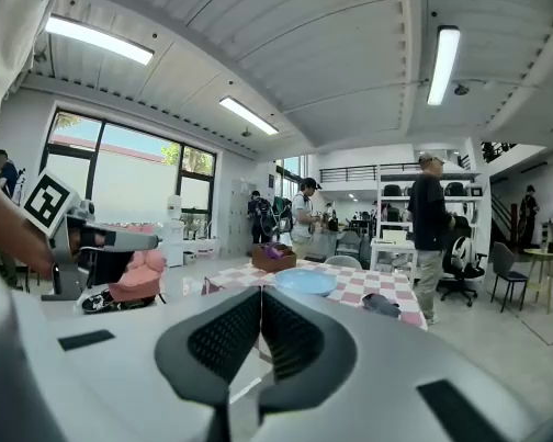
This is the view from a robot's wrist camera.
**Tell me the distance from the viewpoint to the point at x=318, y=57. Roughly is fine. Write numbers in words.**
One hundred thirty-nine centimetres

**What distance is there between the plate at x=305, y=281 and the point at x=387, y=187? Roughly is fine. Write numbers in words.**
Two hundred seventy-nine centimetres

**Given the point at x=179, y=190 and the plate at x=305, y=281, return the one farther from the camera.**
The point at x=179, y=190

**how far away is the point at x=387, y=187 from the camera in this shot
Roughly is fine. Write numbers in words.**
Two hundred sixty-three centimetres

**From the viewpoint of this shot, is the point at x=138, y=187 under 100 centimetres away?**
Nope

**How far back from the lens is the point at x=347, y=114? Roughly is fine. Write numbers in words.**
Two hundred fifty-three centimetres

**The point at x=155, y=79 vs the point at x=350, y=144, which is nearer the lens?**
The point at x=155, y=79

